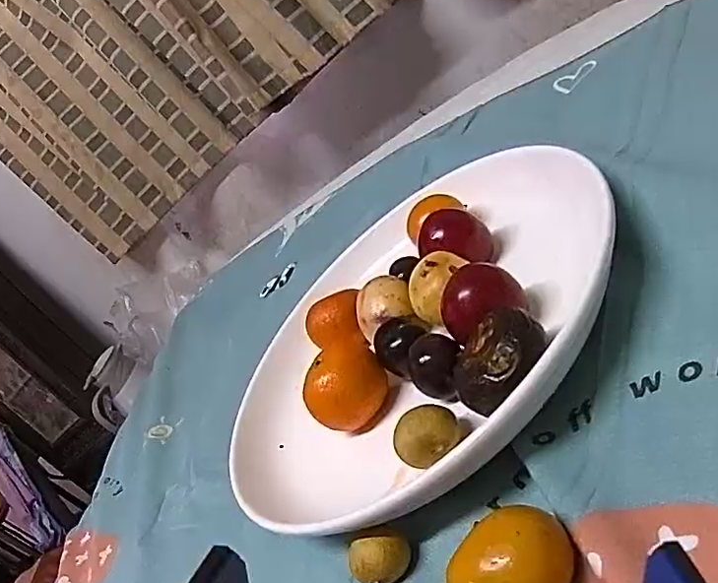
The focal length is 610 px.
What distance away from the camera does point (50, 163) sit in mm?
1309

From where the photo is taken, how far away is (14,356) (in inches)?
60.22

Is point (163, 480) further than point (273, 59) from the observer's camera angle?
No

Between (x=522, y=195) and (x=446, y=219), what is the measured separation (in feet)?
0.162

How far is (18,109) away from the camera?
1.203 meters

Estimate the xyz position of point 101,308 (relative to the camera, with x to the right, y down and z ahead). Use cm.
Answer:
(-76.1, 2.6, 168.0)

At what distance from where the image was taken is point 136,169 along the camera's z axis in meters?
1.256

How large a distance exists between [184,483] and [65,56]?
1.102 meters

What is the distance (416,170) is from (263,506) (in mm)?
312

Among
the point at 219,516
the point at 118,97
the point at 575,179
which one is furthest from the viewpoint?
the point at 118,97

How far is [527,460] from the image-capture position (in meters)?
0.217

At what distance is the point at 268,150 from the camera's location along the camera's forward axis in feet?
4.097

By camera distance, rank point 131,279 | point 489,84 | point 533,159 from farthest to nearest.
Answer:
point 131,279
point 489,84
point 533,159

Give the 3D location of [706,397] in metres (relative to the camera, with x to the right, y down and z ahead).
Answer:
(0.117, 0.033, 0.179)

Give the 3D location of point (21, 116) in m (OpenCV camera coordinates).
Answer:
(-0.793, -0.433, 1.219)

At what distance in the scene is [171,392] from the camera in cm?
61.9

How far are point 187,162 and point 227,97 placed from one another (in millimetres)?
307

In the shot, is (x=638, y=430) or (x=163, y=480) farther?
(x=163, y=480)

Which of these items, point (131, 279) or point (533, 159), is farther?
point (131, 279)

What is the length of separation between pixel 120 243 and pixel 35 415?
0.761 m

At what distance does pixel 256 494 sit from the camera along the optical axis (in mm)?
307

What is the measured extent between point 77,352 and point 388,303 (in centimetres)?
154.6

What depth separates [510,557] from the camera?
0.165m
